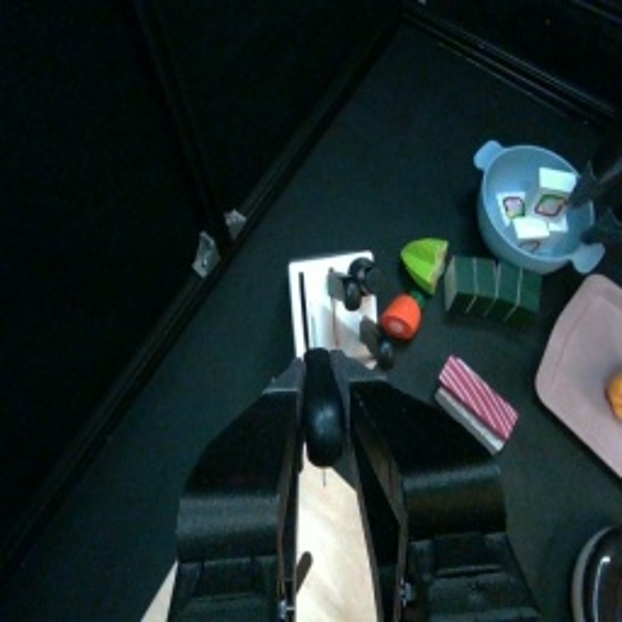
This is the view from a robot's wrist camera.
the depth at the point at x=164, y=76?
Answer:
Maybe 31.2 centimeters.
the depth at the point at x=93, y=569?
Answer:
Maybe 36.7 centimeters.
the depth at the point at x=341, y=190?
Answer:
Maybe 49.6 centimeters.
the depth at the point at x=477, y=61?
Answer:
Maybe 55.7 centimeters.
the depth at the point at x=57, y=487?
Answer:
Maybe 37.5 centimeters.
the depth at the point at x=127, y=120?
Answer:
Maybe 30.9 centimeters.
